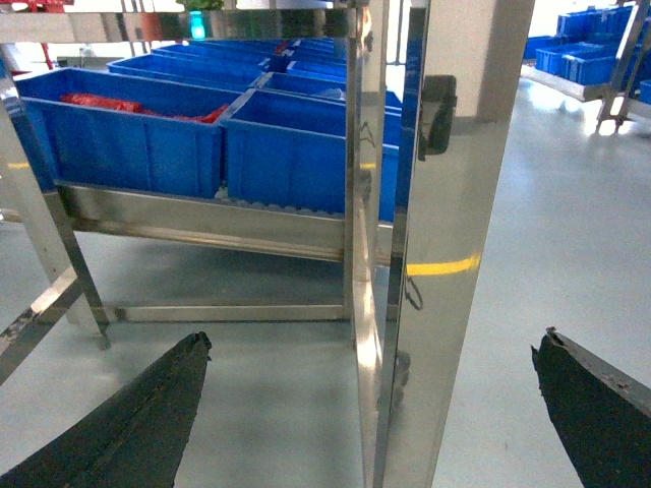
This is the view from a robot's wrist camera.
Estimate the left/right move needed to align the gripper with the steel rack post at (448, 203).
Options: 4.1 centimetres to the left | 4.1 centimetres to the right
4.1 centimetres to the right
